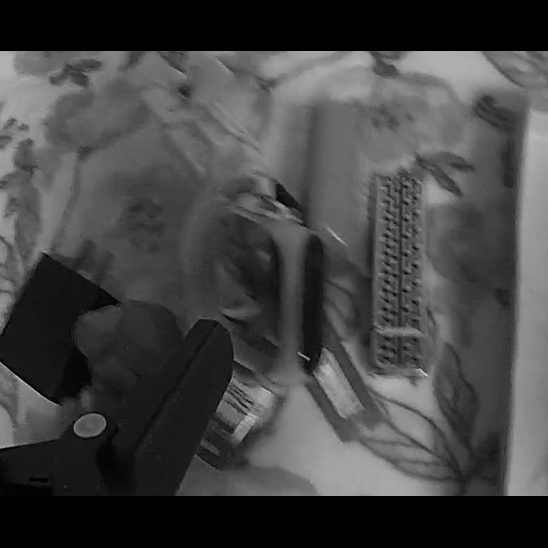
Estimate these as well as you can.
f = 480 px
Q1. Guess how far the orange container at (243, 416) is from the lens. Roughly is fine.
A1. 7 inches.

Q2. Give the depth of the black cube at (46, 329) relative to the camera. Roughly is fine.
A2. 7 inches.

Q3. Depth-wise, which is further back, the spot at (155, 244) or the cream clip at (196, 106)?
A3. The spot at (155, 244).

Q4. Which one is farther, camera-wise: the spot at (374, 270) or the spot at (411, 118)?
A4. The spot at (411, 118).

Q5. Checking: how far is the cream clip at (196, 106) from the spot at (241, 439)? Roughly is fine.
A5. 5 inches.

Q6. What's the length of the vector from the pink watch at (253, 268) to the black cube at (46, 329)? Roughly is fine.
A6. 4 inches.

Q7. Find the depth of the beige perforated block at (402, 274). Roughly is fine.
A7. 7 inches.

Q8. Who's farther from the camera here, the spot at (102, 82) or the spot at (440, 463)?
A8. The spot at (102, 82).

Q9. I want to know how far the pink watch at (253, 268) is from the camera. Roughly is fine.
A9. 6 inches.

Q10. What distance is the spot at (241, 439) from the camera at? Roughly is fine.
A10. 7 inches.

